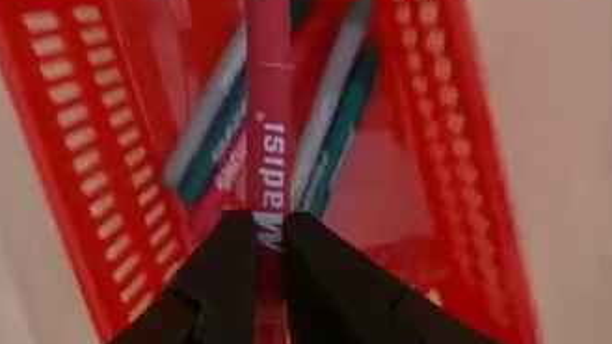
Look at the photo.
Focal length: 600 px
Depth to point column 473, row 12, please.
That's 19.2 centimeters.
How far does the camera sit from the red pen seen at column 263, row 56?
Close to 9.9 centimeters.
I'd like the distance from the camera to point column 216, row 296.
About 7.2 centimeters.
